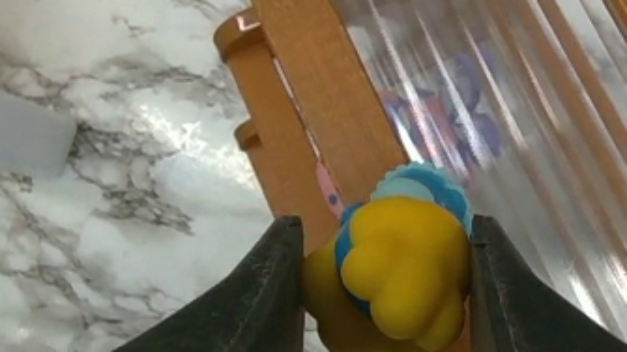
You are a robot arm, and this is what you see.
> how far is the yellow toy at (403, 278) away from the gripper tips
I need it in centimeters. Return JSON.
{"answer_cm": 2.9}
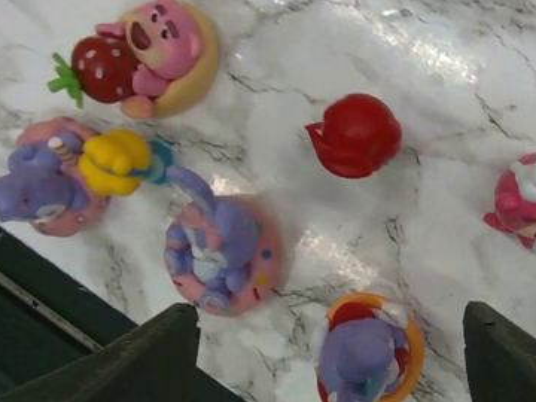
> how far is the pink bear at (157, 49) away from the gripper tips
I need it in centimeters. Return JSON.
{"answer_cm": 18.2}
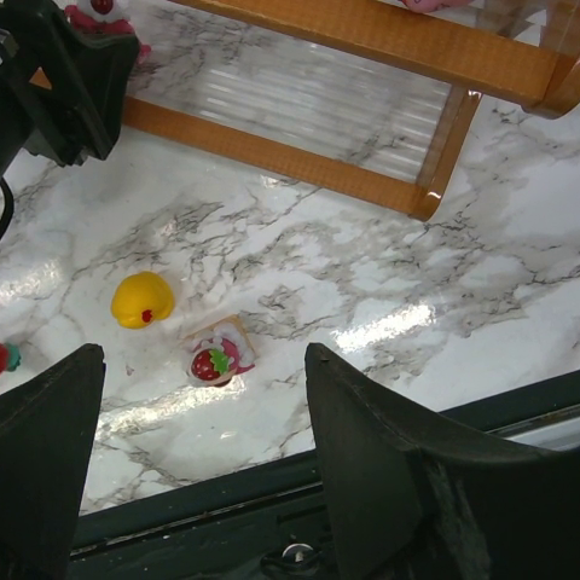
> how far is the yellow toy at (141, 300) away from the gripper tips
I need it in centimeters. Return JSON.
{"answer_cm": 18.8}
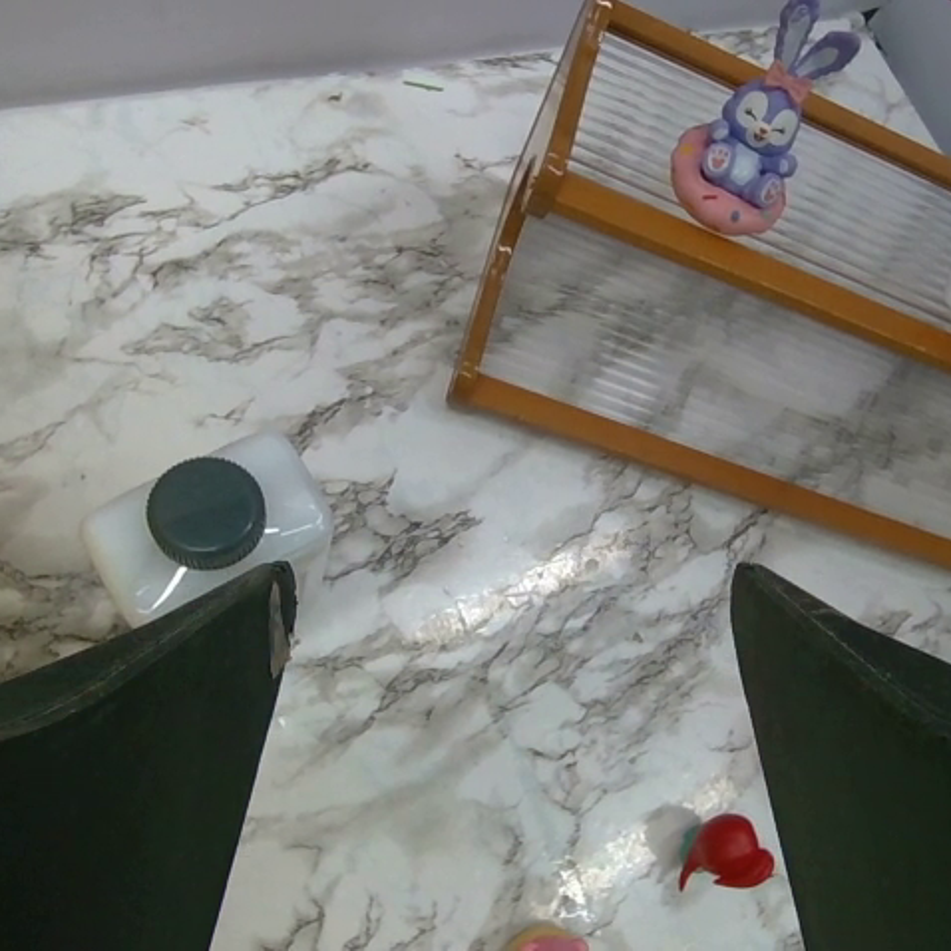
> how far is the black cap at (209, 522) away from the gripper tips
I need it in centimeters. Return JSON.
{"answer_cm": 13.9}
